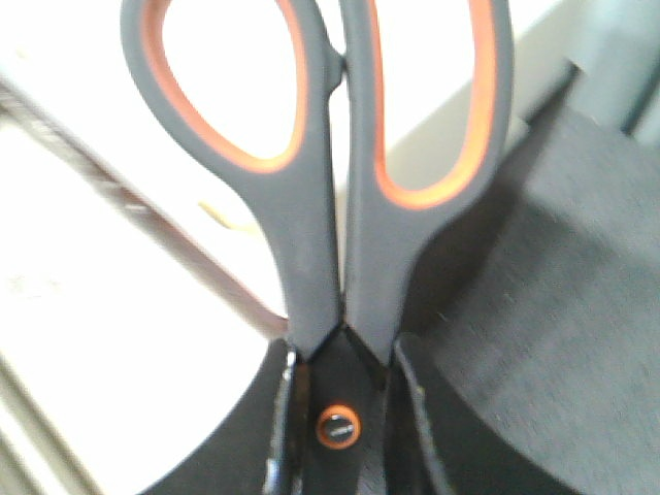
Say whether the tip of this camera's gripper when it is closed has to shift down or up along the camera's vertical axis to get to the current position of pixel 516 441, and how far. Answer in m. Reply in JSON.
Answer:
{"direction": "down", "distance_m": 0.123}

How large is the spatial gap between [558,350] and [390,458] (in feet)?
1.23

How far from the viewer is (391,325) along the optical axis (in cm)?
11.9

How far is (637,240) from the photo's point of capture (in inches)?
20.07

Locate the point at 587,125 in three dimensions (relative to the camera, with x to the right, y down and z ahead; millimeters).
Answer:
(301, -133, 606)

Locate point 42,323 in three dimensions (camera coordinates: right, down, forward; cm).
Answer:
(-24.1, 7.2, 42.3)

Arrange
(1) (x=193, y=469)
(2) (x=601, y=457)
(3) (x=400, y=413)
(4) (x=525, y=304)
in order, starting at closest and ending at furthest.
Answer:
(1) (x=193, y=469) < (3) (x=400, y=413) < (2) (x=601, y=457) < (4) (x=525, y=304)

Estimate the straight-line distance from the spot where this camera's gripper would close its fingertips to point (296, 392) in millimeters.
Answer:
12

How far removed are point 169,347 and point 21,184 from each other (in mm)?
249

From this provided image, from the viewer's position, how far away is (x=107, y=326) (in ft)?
1.37

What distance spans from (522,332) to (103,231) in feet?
1.27

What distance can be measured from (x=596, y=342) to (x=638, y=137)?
0.935ft

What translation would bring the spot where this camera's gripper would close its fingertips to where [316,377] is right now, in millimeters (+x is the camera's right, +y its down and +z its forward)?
(-5, 1, 2)

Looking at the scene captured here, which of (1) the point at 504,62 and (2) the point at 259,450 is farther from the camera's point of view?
(1) the point at 504,62

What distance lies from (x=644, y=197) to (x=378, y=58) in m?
0.54

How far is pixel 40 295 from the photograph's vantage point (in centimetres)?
43.7

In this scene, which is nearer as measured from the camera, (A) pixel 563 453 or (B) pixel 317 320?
(B) pixel 317 320

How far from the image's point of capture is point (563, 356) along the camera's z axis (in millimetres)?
428

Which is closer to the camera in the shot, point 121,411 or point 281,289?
point 281,289

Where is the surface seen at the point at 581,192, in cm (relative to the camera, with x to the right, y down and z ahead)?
(26.4, -4.8, 54.4)

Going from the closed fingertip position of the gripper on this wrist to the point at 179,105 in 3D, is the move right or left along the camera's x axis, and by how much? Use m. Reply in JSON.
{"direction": "left", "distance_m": 0.033}

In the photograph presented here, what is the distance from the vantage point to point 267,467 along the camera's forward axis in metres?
0.08

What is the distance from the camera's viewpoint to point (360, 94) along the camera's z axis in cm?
10.7

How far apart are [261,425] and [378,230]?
0.05m

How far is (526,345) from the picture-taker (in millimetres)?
432

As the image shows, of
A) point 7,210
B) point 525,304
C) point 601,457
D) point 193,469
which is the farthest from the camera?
point 7,210

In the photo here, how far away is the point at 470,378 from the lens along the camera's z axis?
1.351 ft
